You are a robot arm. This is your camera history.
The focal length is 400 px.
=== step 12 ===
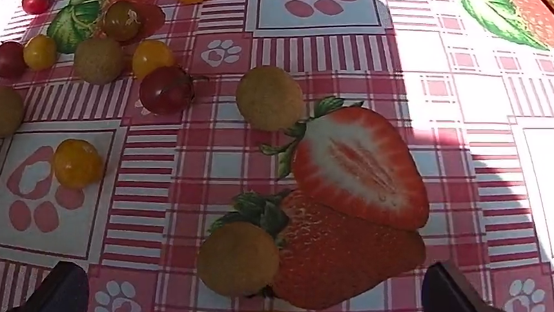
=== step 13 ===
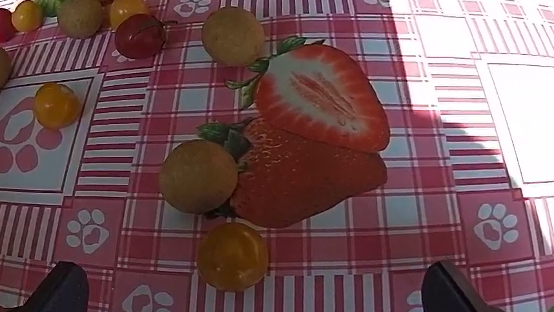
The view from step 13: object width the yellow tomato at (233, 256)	2.2 centimetres.
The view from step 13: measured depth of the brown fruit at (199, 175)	12.7 centimetres.
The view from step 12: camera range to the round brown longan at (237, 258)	12.0 centimetres.
